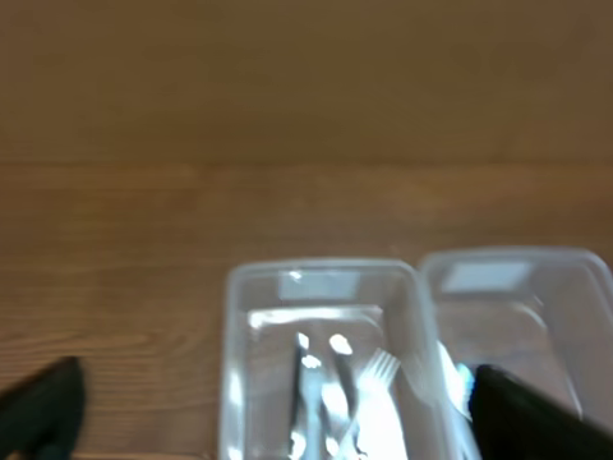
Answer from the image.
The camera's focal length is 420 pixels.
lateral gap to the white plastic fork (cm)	10.4 to the right
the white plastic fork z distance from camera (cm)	44.9
